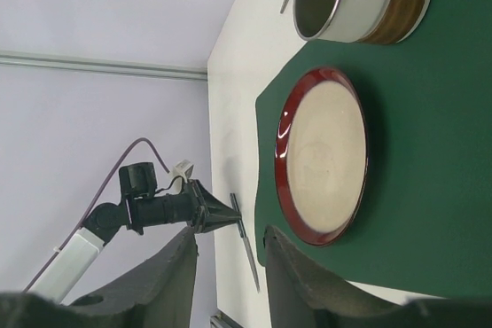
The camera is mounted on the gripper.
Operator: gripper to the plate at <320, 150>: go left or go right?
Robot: Right.
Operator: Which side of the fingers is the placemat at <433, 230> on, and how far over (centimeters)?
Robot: 15.3 centimeters right.
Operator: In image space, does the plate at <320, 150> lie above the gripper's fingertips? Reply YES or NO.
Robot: YES.
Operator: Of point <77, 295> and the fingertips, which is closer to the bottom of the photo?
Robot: Point <77, 295>.
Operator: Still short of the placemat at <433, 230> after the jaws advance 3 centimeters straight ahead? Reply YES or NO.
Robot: YES.
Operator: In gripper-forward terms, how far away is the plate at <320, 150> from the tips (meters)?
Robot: About 0.208 meters.
